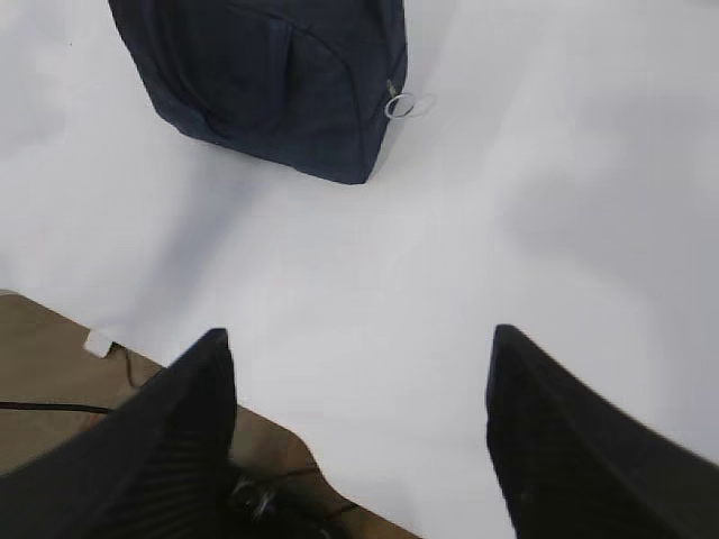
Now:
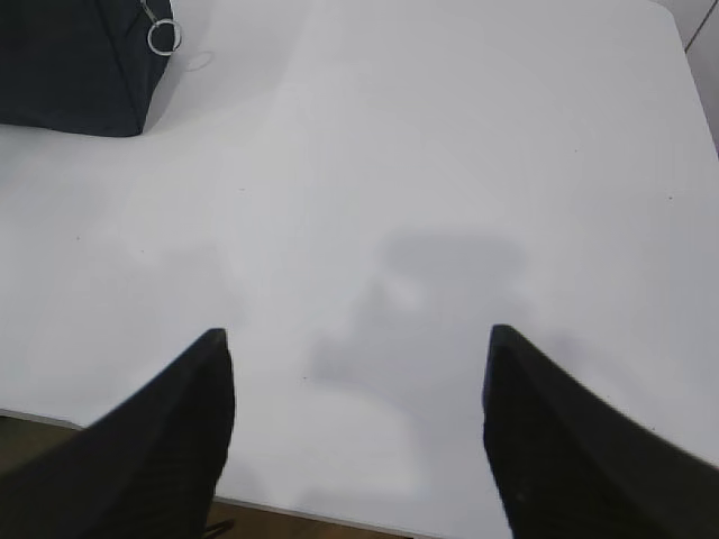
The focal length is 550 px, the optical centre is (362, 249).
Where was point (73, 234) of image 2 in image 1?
[310, 267]
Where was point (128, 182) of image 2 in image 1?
[353, 226]
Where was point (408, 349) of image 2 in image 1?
hidden
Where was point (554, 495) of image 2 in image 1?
on the gripper
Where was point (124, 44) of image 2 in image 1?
[368, 123]
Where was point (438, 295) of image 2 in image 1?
hidden
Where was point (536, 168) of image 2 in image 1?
out of view
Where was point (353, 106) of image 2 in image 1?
[560, 169]
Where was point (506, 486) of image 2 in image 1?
on the gripper
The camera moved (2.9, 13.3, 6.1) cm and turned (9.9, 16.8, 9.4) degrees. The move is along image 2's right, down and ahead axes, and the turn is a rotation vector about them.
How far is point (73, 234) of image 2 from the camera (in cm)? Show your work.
Same point in image 1: (310, 267)
Lens distortion: small
Without the rotation = (310, 267) rotated by (-9.9, -16.8, -9.4) degrees = (147, 392)
Shift in y = 392 - 234 = 158 px
Pixels from centre = 392 - 249 = 143 px
Depth = (focal length · move down - pixels from centre · move ahead) / shift = (550 · 13.3 - 143 · 6.1) / 158 = (7315 - 872.3) / 158 = 6442.7 / 158 = 40.8 cm
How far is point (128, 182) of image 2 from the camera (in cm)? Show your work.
Same point in image 1: (353, 226)
Lens distortion: small
Without the rotation = (353, 226) rotated by (-9.9, -16.8, -9.4) degrees = (190, 339)
Shift in y = 339 - 182 = 157 px
Pixels from centre = 339 - 249 = 90 px
Depth = (focal length · move down - pixels from centre · move ahead) / shift = (550 · 13.3 - 90 · 6.1) / 157 = (7315 - 549) / 157 = 6766 / 157 = 43.1 cm
